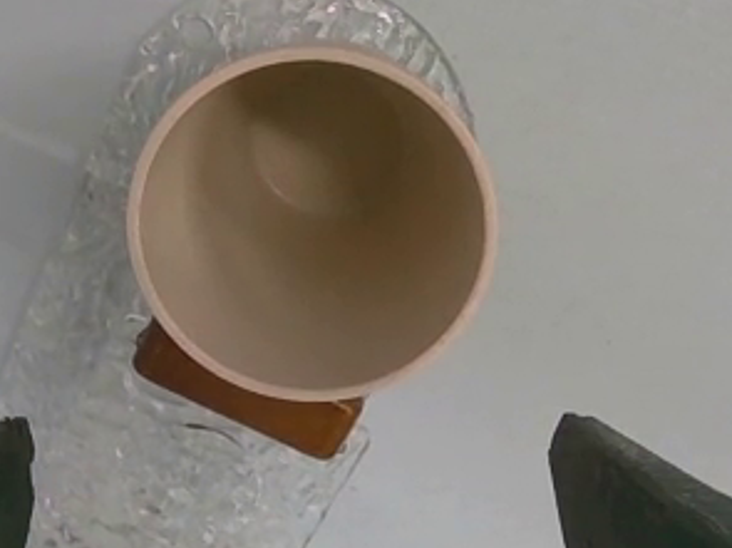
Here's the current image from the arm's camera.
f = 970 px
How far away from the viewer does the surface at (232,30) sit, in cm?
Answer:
Its depth is about 30 centimetres.
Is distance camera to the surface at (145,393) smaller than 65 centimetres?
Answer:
yes
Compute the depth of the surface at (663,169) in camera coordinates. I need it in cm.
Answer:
Its depth is about 31 centimetres.
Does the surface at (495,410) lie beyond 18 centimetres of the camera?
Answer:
yes
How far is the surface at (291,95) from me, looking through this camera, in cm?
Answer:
Estimated at 30 centimetres.
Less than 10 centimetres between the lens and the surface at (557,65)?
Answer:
no
